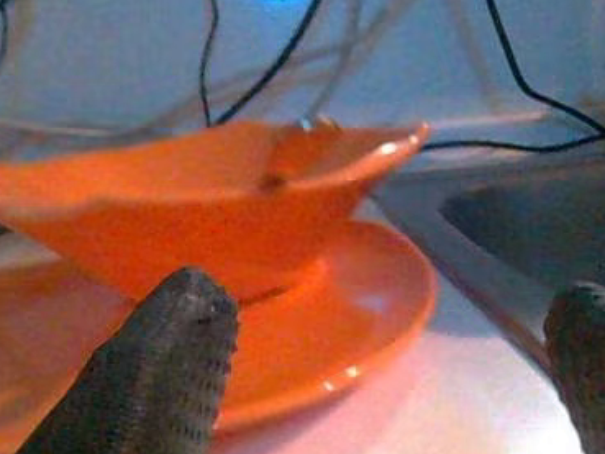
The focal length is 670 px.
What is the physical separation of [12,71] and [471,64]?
403mm

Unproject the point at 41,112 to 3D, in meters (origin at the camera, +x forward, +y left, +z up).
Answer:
(0.579, 0.222, 0.097)

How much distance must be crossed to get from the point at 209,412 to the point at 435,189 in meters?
0.46

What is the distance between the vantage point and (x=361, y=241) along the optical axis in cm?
34.7

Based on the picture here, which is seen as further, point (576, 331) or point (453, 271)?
point (453, 271)

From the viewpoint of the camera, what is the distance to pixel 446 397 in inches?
8.10

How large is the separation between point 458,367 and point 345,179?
0.299 feet

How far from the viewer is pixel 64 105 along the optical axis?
58.0cm

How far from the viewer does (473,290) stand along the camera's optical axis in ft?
0.97

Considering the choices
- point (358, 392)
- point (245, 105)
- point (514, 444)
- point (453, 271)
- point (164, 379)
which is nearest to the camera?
point (164, 379)

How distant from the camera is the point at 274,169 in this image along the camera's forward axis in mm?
398

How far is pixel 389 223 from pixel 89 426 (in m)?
0.39

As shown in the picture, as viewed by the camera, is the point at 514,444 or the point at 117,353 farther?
the point at 514,444

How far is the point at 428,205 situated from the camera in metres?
0.48

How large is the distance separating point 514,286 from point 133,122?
0.39 m

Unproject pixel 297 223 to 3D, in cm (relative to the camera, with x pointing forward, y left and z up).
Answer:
(27.7, 0.2, 0.1)

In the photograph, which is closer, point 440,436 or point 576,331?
point 576,331

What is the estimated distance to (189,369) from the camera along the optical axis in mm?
81

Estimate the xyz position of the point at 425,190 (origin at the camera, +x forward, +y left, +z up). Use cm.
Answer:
(52.1, -9.7, 2.8)

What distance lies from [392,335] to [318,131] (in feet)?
0.63

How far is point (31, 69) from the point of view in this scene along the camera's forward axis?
0.57 metres

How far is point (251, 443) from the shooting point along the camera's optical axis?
0.626 feet

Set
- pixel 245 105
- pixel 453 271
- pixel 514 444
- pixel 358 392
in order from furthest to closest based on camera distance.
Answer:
pixel 245 105 > pixel 453 271 > pixel 358 392 > pixel 514 444
